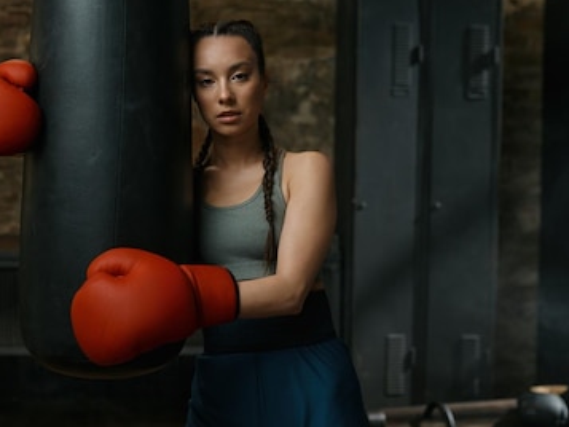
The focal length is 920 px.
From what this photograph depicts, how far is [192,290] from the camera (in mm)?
1231

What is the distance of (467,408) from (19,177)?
225cm

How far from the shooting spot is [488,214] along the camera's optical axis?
13.0ft

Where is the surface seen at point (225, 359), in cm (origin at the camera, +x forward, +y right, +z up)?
(158, -10, -25)

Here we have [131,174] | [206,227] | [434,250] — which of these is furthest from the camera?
[434,250]

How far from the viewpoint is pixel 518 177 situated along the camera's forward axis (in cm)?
432

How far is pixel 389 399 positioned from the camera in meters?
3.99

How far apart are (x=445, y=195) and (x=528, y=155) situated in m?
0.63

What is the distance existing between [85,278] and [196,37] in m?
0.45

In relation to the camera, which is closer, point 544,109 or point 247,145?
point 247,145

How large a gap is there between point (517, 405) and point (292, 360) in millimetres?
1671

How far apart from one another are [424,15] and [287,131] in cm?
81

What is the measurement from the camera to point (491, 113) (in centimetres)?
393

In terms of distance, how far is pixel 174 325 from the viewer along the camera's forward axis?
1188 millimetres

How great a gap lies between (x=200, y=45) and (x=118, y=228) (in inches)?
14.3

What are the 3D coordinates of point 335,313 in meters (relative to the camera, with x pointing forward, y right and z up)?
(3.89, 0.22, -0.42)

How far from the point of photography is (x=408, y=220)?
3924 millimetres

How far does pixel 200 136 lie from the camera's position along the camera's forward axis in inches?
169

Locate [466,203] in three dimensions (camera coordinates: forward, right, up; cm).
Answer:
(395, 78, 4)

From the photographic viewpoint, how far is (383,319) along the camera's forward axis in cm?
394

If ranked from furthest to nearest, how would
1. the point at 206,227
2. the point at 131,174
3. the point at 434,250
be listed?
1. the point at 434,250
2. the point at 206,227
3. the point at 131,174

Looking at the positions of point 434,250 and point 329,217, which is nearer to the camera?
point 329,217

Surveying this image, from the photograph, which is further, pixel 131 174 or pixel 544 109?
pixel 544 109
